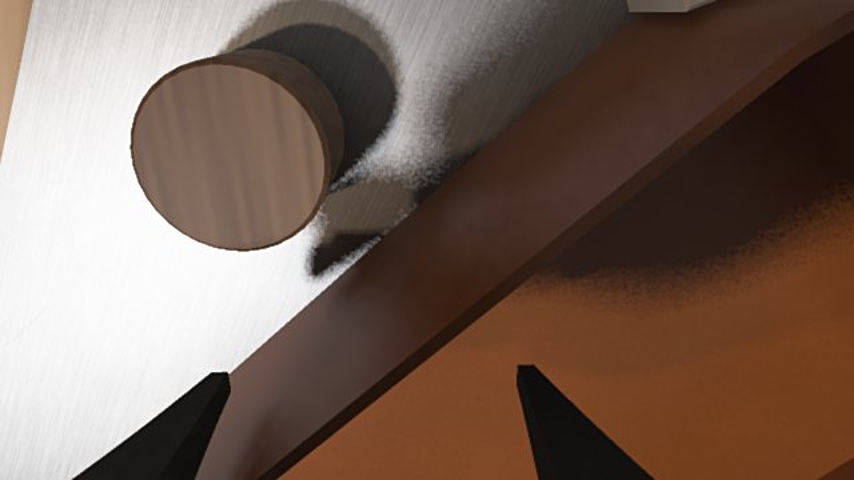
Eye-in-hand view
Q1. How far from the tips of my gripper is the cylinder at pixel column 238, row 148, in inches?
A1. Distance is 2.0 inches.

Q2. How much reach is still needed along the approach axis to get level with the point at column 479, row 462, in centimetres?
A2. 2.5 centimetres.

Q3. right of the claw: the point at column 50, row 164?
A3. no

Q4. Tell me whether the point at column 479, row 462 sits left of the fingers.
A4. no

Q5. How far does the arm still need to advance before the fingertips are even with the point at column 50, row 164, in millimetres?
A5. Approx. 28 millimetres.

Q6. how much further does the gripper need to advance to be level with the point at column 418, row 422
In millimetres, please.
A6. Around 25 millimetres to go.

